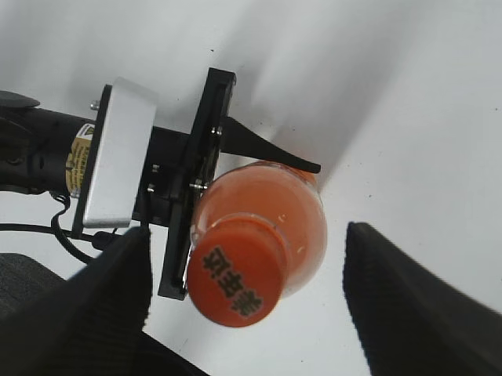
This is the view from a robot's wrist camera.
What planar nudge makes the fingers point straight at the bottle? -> Right: 0.3 cm / up: 1.0 cm.
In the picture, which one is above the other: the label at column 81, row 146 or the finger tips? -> The label at column 81, row 146.
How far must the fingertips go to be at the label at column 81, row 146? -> 17.3 cm.
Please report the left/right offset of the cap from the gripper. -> Left: 0.4 cm.
